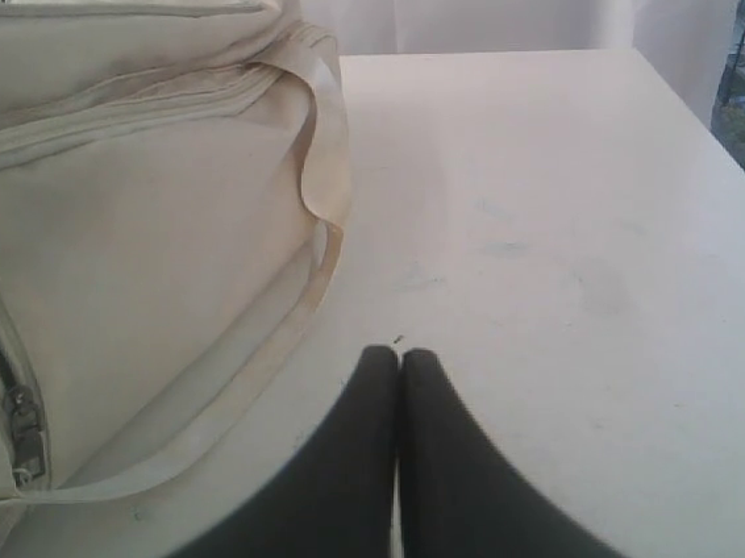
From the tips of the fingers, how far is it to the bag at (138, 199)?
16.5 centimetres

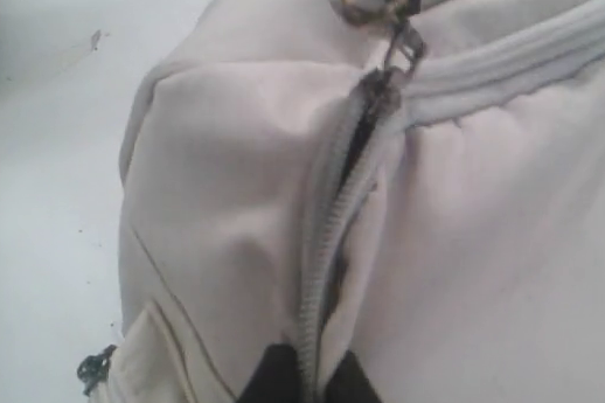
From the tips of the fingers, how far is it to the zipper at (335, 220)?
3.7 centimetres

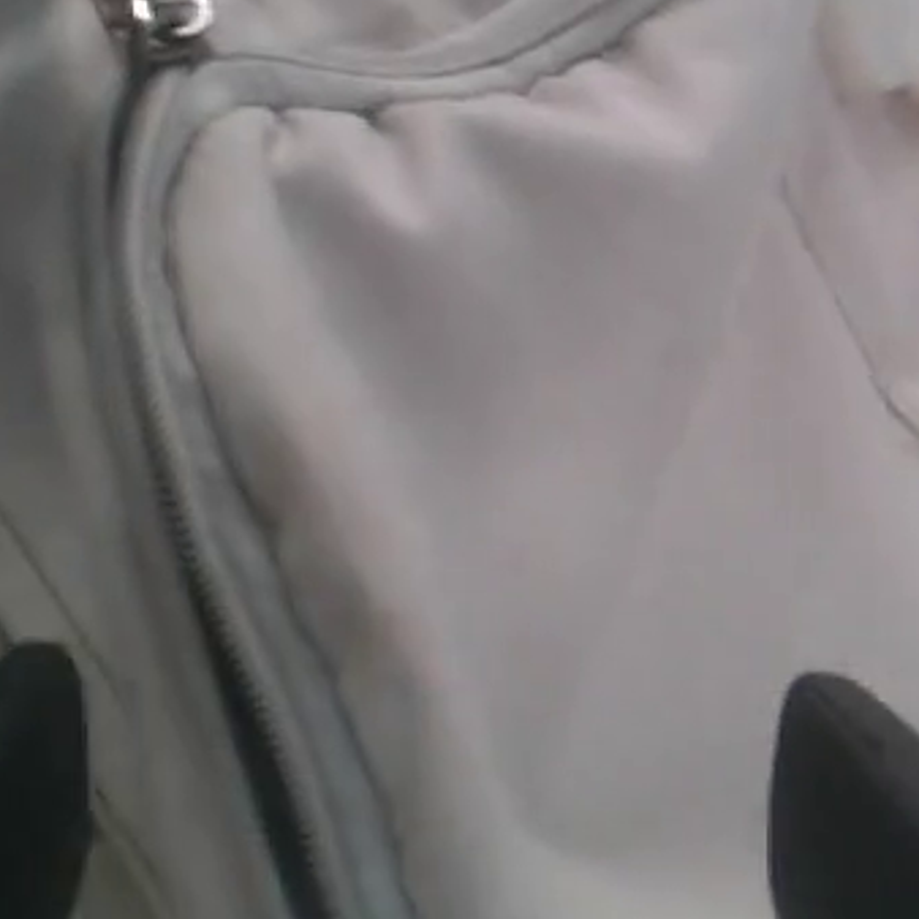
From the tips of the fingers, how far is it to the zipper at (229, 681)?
5.7 centimetres

